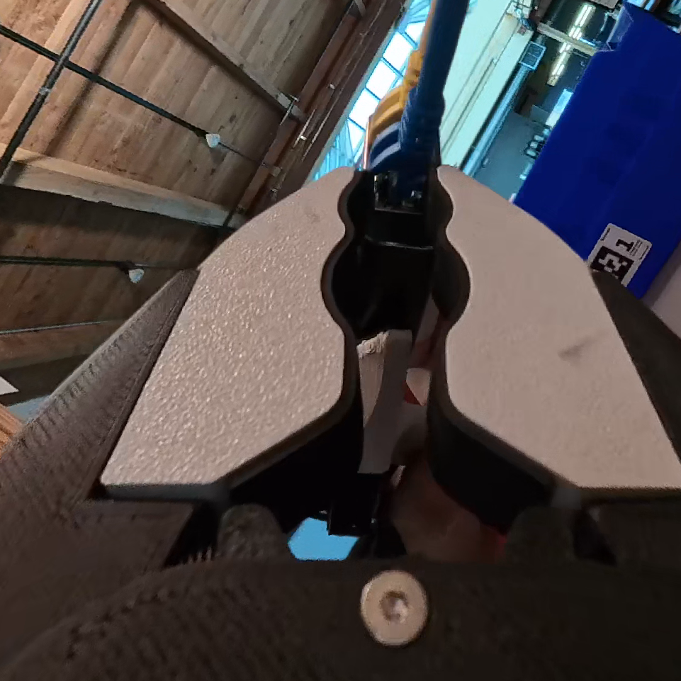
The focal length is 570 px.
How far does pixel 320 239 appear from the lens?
0.101m

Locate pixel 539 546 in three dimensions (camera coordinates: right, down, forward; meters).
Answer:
(0.020, 0.020, 0.062)

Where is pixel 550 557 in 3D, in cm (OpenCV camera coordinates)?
(2.1, 2.0, 6.1)

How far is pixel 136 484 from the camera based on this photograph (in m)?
0.071

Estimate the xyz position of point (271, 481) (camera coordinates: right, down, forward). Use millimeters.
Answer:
(-8, 15, 73)

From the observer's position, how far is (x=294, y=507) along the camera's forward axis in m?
0.079

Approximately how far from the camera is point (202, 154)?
4.884m

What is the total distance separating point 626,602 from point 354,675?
24mm

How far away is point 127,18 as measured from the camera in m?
3.280

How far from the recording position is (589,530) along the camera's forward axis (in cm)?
6.6

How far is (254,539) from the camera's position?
65 millimetres

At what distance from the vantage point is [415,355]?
20.8cm

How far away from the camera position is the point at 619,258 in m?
0.351
